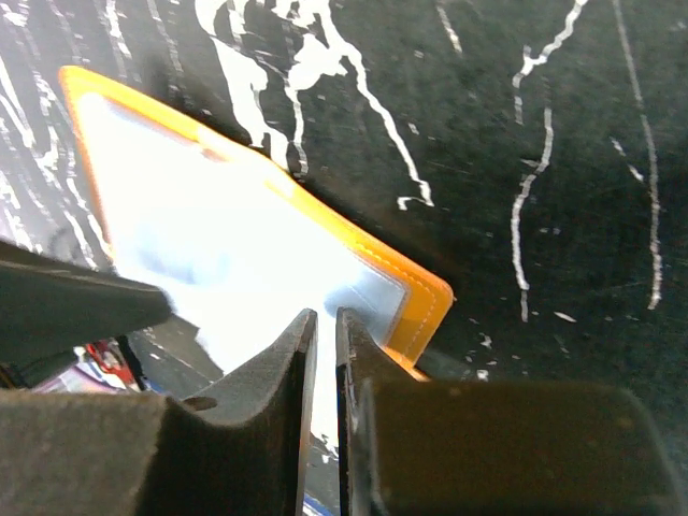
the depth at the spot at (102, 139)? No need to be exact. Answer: 17 cm
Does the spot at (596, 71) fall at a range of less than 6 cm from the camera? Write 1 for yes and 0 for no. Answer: 0
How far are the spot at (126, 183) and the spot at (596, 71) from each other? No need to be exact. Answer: 16 cm
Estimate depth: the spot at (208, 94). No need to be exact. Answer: 15 cm
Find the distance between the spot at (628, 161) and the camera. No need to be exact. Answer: 9 cm
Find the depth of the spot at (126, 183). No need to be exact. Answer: 17 cm
